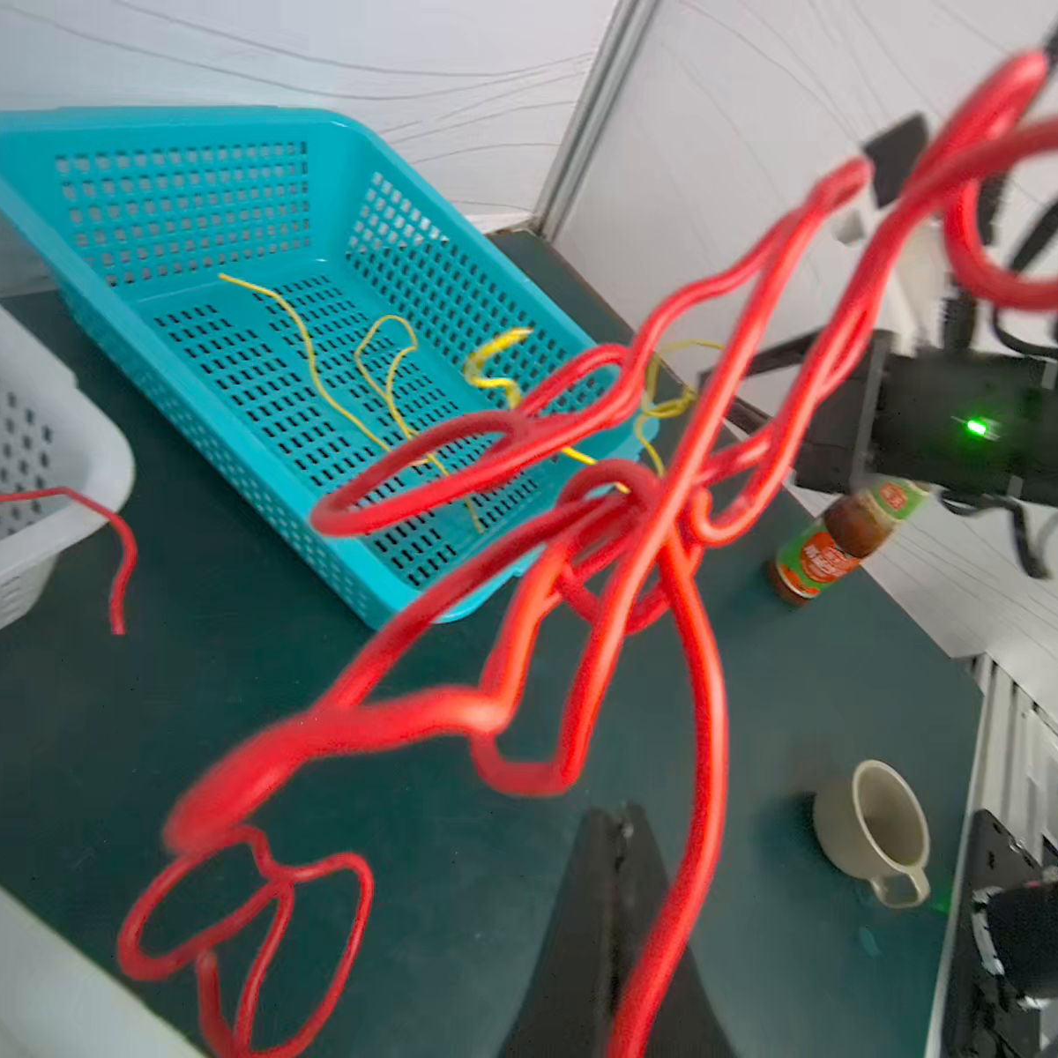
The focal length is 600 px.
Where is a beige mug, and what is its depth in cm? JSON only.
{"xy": [880, 809], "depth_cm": 43.5}
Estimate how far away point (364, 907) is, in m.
0.28
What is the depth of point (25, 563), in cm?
20.9
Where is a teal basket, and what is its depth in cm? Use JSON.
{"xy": [152, 200], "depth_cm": 38.0}
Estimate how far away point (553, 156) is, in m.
0.71
